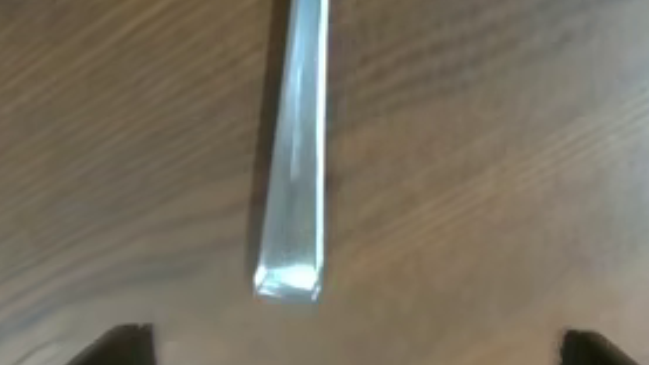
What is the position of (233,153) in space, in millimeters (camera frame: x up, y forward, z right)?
(8, 208, -25)

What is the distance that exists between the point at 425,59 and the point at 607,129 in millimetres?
53

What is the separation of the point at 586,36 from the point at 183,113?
0.350 ft

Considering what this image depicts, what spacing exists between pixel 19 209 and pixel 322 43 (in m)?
0.101

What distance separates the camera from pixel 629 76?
19.1cm

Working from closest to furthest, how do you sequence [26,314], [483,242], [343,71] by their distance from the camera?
1. [343,71]
2. [483,242]
3. [26,314]

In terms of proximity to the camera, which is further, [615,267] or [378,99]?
[615,267]

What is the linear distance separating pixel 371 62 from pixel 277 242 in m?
0.060

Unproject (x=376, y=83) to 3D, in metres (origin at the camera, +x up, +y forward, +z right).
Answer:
(0.026, 0.196, 0.013)

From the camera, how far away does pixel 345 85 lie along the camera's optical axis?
0.197 m

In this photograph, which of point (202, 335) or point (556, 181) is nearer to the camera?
point (556, 181)

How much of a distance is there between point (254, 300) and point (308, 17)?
0.294 ft

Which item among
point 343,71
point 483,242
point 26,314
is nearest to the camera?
point 343,71

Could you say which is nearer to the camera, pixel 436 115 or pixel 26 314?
pixel 436 115

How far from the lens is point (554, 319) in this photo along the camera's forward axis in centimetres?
22.9

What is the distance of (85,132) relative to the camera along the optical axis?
0.208 m

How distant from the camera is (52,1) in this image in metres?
0.190

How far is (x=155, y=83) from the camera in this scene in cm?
20.0

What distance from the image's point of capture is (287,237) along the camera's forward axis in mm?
220

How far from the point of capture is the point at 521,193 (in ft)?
0.686

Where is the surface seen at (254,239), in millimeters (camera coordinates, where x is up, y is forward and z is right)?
(-16, 221, -20)

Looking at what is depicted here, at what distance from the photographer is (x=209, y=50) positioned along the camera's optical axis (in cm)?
19.4
